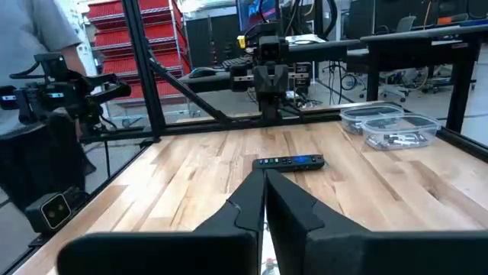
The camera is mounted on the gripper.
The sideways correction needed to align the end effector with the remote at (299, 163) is 3.8in right.
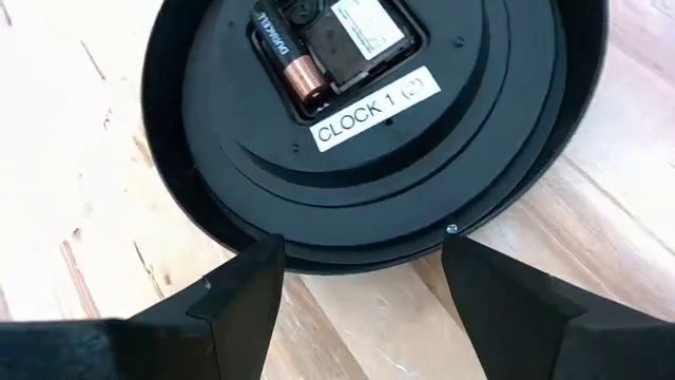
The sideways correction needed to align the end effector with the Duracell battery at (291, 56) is 1.2in left.
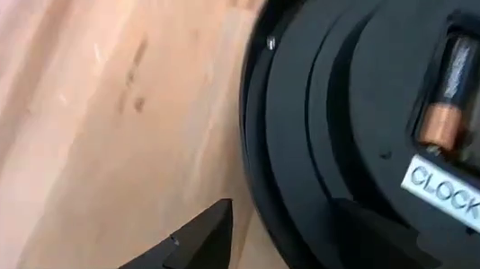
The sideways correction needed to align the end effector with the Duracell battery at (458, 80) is 2.7in right.
